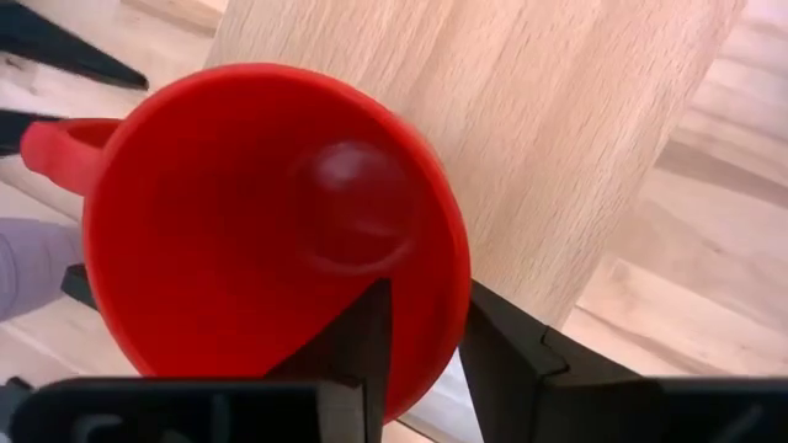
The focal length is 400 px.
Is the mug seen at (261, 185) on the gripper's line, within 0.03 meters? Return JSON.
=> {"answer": false}
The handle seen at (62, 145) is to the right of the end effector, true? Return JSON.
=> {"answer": false}
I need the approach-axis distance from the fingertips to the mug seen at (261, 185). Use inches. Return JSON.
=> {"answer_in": 1.5}
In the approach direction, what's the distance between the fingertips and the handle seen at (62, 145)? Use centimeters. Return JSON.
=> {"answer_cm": 1.5}
